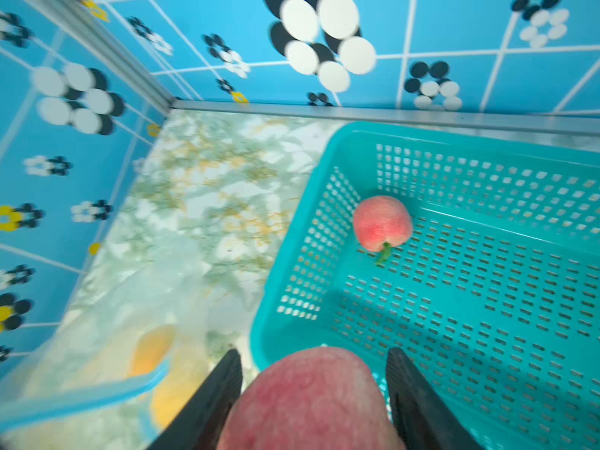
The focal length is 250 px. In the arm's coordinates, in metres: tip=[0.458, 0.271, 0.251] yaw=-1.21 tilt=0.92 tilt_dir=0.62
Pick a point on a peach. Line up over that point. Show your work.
Peach: pixel (309, 396)
Going straight down, the gripper lands at: (307, 363)
Gap right in the picture ≈ 0.011 m
Gap up in the picture ≈ -0.005 m
Picture right, in the arm's axes = (cos(yaw), sin(yaw)) = (cos(-1.21), sin(-1.21)) = (0.353, -0.936)
Picture up, in the arm's axes = (-sin(yaw), cos(yaw)) = (0.936, 0.353)
Move = gap right × picture right + gap up × picture up = 0.011 × (0.353, -0.936) + (-0.005) × (0.936, 0.353) = (-0.001, -0.012) m
Goal = tip + move = (0.458, 0.271) + (-0.001, -0.012) = (0.457, 0.259) m
Distance to move = √((-0.001)² + (-0.012)²) = 0.012 m
Lined up already (within 0.02 m)? 0.012 < 0.02, so yes
